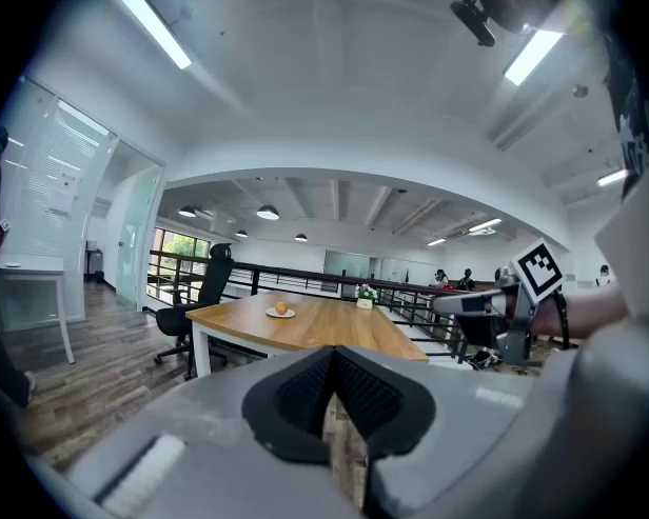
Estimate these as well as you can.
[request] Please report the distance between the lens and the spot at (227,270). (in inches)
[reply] 50.6 in.
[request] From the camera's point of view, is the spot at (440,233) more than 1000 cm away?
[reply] Nope.
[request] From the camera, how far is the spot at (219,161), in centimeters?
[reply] 185.7 cm.
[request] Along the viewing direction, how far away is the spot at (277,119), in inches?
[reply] 73.0 in.
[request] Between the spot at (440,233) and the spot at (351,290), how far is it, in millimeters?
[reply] 4518 mm.
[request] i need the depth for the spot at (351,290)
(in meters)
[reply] 7.068 m.
